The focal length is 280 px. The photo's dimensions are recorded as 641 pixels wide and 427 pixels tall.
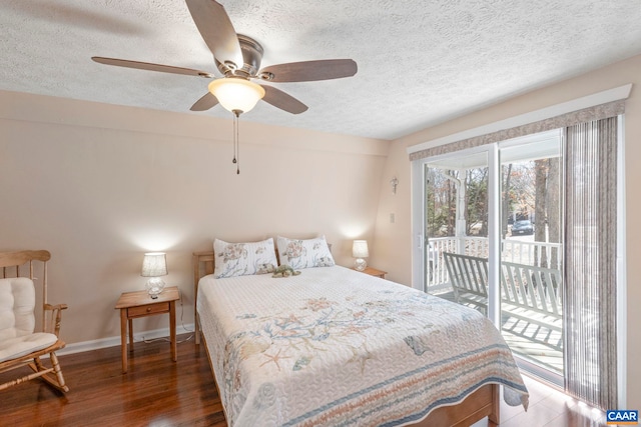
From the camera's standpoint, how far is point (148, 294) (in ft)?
9.12

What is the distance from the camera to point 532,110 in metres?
2.36

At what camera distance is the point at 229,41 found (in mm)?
1297

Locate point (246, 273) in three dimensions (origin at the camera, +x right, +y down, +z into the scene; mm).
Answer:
(-817, 667, 3070)

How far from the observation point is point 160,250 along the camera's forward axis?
3.09m

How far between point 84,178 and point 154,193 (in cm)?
60

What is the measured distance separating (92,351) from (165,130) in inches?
93.0

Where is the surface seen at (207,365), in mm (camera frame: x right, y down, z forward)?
(-1043, 1409, 2561)

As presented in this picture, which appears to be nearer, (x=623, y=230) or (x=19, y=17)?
(x=19, y=17)

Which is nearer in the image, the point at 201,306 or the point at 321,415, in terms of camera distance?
the point at 321,415

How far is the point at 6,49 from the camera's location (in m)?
1.75

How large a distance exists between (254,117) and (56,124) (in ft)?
5.90

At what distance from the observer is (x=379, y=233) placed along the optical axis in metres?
4.29

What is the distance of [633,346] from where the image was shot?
5.96ft

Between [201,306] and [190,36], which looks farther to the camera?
[201,306]

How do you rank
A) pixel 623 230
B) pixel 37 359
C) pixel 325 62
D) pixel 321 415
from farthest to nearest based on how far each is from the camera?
pixel 37 359
pixel 623 230
pixel 325 62
pixel 321 415

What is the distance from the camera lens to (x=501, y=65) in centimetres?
194

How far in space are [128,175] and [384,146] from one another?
322 cm

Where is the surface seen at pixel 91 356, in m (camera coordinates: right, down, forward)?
(-2.23, 1.39, 2.69)

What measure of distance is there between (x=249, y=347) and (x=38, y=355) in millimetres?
1830

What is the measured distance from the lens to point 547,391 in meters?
2.20

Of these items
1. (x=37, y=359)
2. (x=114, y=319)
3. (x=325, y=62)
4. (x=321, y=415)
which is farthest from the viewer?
(x=114, y=319)

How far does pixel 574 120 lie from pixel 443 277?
6.74 ft
